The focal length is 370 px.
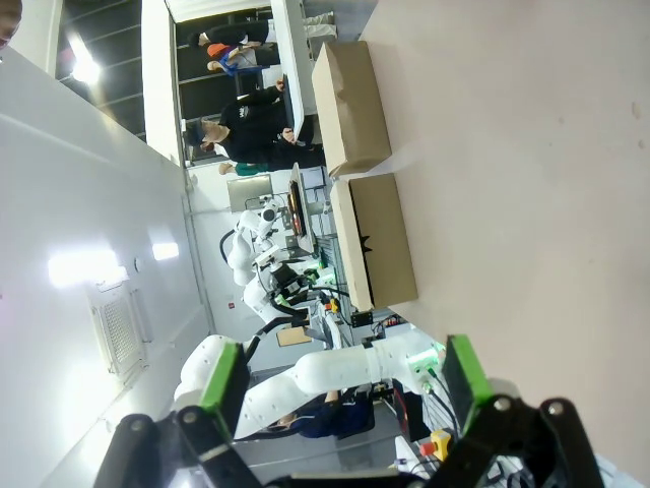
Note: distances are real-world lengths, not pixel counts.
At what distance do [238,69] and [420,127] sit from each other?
5.027 metres

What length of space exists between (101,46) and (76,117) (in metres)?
3.342

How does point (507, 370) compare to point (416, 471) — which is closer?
point (507, 370)

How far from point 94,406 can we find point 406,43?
9.217ft

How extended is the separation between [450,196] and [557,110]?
229 mm

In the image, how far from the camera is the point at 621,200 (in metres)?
0.200

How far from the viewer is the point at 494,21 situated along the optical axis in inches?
11.05

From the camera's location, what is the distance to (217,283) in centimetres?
620.4

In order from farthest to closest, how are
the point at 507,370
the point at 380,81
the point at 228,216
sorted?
1. the point at 228,216
2. the point at 380,81
3. the point at 507,370

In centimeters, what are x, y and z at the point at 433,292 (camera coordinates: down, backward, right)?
(6.8, -58.7, 17.9)

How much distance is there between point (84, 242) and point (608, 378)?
3.207 meters

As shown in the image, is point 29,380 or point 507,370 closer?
point 507,370

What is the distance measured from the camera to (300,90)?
5.621ft

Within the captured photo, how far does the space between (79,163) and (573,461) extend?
11.304 ft

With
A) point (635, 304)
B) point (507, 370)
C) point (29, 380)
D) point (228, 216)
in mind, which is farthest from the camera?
point (228, 216)

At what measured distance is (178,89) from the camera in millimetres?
5523

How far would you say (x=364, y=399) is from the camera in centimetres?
283.4

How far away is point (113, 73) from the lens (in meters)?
4.744

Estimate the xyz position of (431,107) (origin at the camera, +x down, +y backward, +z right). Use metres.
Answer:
(-0.198, -0.462, 0.145)

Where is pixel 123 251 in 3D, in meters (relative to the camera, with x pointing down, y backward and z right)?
(0.004, -3.296, -2.036)

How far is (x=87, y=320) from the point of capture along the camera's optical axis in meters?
2.361

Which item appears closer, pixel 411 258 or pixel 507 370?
pixel 507 370

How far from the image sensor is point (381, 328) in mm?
2699
